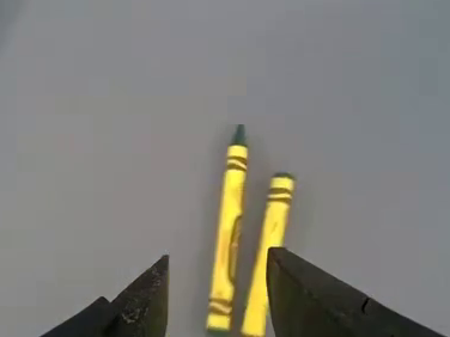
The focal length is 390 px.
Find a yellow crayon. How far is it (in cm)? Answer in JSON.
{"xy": [232, 195], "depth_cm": 16.3}
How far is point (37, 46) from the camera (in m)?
0.198
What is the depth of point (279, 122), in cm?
17.9
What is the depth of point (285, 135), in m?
0.177
